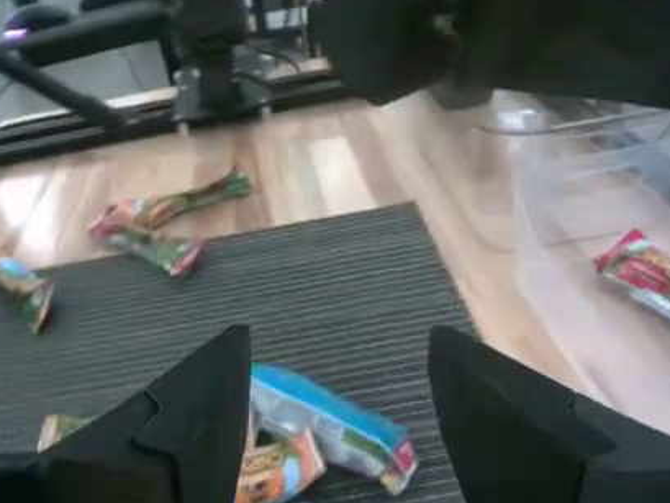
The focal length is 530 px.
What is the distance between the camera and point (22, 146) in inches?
26.65

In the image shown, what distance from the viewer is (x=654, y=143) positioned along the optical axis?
1.264 ft

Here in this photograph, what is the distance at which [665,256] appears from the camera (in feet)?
1.195

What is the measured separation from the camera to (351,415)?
28.9 centimetres

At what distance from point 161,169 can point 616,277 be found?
471mm

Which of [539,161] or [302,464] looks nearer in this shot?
[302,464]

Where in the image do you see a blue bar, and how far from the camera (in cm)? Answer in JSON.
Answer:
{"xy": [328, 423], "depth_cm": 28.6}

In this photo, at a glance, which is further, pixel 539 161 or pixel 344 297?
pixel 344 297

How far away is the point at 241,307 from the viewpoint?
0.405 m

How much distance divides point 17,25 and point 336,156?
2.862 feet

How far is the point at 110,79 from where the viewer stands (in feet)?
3.540

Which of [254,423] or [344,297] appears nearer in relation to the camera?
[254,423]

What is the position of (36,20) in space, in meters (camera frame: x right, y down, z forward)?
(-0.612, -0.474, 1.044)

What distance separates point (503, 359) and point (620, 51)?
0.274 ft

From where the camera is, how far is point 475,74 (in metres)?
0.138

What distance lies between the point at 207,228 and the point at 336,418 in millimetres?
269

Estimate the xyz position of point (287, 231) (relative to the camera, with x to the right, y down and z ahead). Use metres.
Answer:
(-0.043, -0.017, 0.478)

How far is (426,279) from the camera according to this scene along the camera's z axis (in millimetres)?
410
